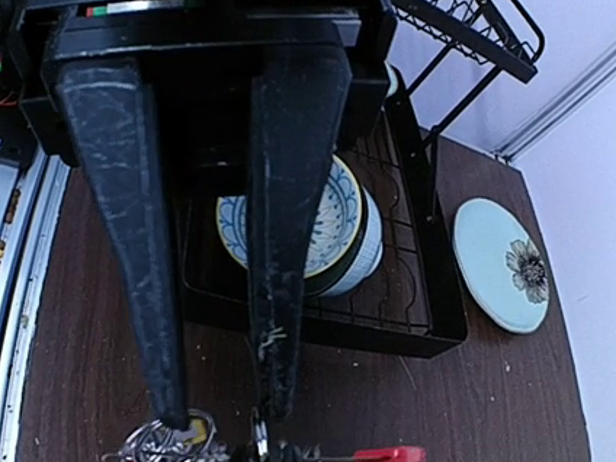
the spot at (385, 289)/the spot at (594, 169) farther from lens: spot at (594, 169)
the spot at (35, 64) observed depth (centimeters): 10.1
measured depth of the spot at (77, 208) (centimeters): 38.6
depth of the spot at (170, 308) (centimeters): 9.0
depth reading for the spot at (503, 254) (centimeters): 65.9
the spot at (208, 223) depth from viewpoint (centimeters): 43.4
Distance (the spot at (503, 254), the spot at (385, 289)) (centimeters): 25.0
